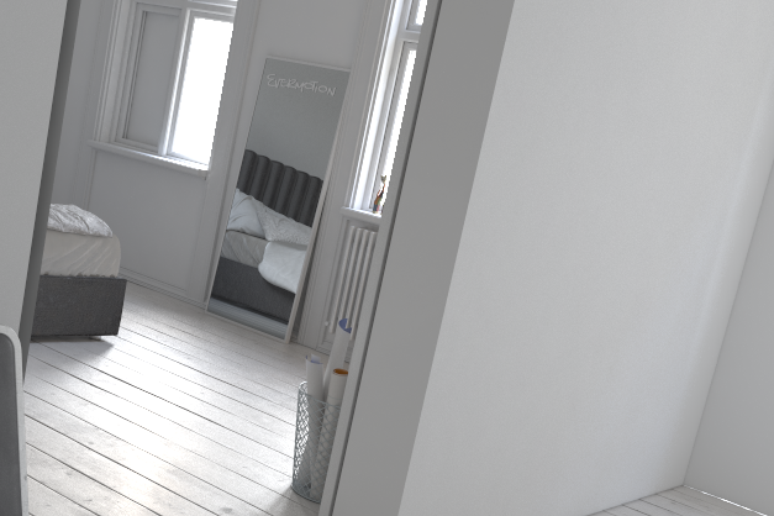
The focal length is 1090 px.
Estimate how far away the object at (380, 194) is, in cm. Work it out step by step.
Edges: (387, 175), (374, 213)
Physical size: about 22.0 cm
Apparent size = sqrt((387 - 374)^2 + (213 - 175)^2) = 40 px
Distance = focal length * physical size / apparent size = 1090 * 22.0 / 40 = 599.5 cm
